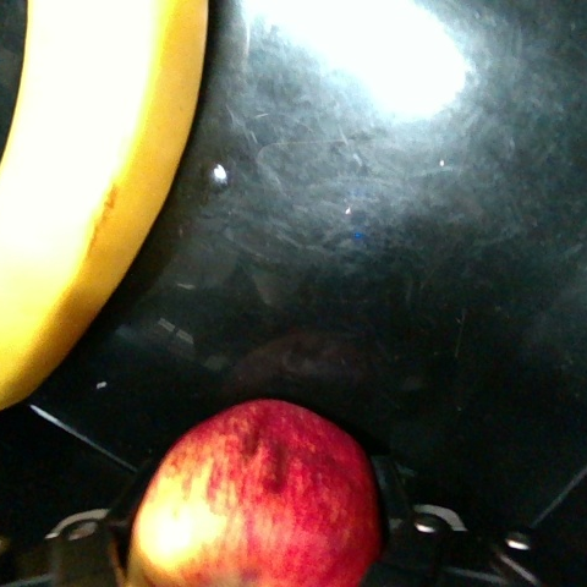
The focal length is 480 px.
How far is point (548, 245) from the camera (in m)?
0.138
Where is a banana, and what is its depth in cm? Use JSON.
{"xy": [65, 207], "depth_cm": 11.5}
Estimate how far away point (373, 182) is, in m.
0.141
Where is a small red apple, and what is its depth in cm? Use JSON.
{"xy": [262, 494], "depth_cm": 11.4}
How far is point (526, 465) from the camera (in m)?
0.158
